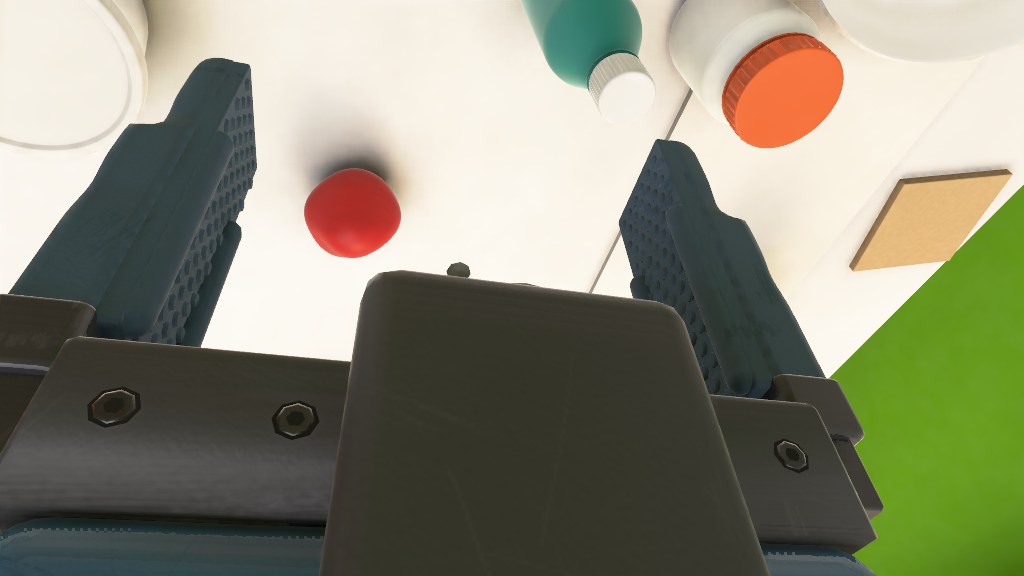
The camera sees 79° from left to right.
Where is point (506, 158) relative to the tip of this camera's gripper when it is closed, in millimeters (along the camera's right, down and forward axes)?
(10, -55, 271)

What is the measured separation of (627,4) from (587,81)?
1.66 inches

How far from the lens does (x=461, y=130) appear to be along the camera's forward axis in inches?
15.89

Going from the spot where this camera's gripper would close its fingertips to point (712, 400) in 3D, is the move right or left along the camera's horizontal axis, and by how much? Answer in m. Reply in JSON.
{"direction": "right", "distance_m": 0.041}

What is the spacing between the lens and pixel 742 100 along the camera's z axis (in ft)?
1.036

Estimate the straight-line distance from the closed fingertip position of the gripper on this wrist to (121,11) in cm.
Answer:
22.9

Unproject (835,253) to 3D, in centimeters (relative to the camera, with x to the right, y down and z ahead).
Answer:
(29.3, -3.1, 56.0)

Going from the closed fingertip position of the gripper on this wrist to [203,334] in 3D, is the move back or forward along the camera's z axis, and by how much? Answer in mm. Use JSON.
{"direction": "back", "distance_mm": 41}

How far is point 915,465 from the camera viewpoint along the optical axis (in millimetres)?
1157

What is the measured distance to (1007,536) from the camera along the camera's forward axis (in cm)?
99.9

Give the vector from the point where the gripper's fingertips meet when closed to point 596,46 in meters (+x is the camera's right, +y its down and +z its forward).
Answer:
(0.049, -0.067, 0.103)

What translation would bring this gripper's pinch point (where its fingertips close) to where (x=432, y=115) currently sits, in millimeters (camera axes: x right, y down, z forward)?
(-37, -76, 238)

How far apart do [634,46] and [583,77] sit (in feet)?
0.082

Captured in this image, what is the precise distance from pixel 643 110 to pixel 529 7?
9.4cm

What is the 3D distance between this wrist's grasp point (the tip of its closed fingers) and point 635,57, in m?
0.128

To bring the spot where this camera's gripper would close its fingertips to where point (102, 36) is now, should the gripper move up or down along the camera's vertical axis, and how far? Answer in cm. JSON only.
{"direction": "up", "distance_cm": 7.7}

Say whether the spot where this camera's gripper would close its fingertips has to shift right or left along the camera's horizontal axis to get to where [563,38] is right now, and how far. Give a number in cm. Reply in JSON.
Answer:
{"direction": "right", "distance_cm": 3.6}

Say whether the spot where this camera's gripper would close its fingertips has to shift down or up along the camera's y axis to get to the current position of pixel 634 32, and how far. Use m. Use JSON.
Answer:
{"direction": "up", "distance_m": 0.076}

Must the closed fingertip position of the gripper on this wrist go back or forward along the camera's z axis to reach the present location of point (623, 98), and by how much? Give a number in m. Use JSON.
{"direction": "forward", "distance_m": 0.091}

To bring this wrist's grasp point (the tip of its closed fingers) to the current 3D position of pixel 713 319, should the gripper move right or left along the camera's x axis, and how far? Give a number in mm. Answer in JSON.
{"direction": "right", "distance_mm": 50}
